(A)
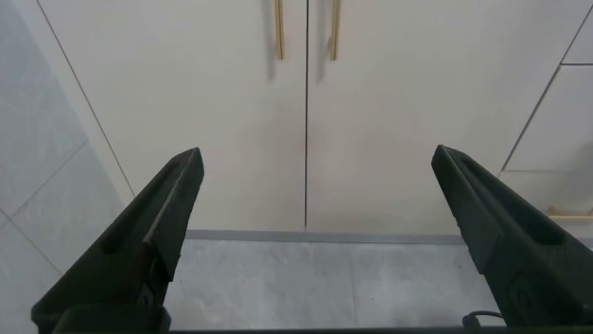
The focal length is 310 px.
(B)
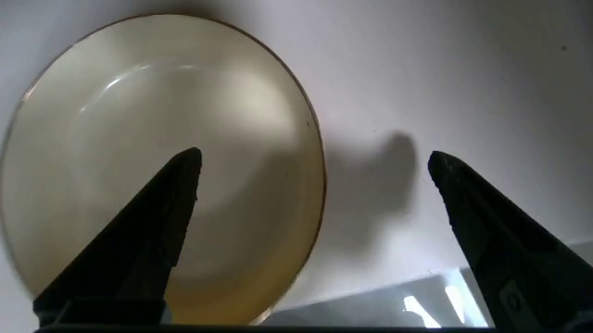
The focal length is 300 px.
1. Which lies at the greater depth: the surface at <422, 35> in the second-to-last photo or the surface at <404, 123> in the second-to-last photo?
The surface at <404, 123> in the second-to-last photo.
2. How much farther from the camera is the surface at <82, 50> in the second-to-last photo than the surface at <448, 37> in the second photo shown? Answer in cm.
34.2 centimeters.
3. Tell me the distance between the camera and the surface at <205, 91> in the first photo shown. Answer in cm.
Around 54.2 centimeters.
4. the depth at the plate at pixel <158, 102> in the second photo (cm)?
Around 17.9 centimeters.
